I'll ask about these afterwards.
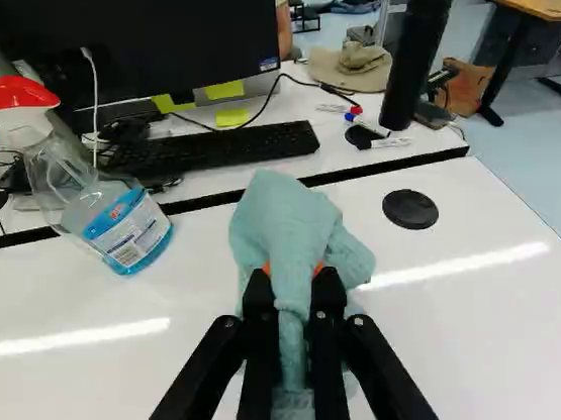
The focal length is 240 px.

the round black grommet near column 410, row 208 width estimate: 3.6 in
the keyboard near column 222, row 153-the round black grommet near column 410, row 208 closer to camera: the round black grommet
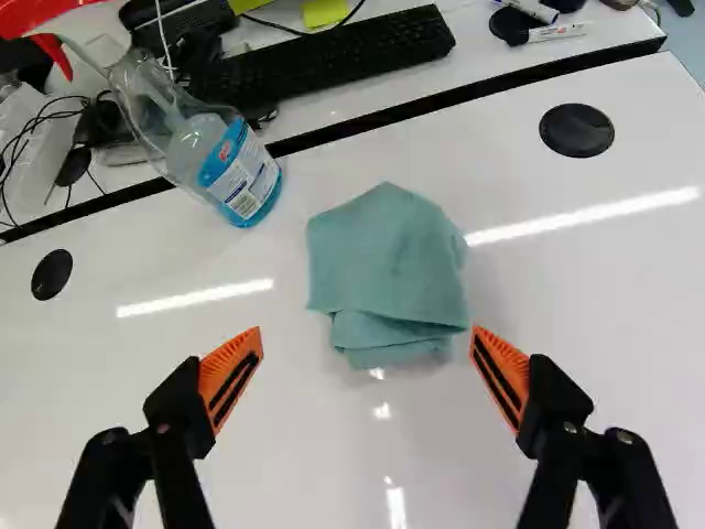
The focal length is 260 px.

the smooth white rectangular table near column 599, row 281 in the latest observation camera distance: 11.3 in
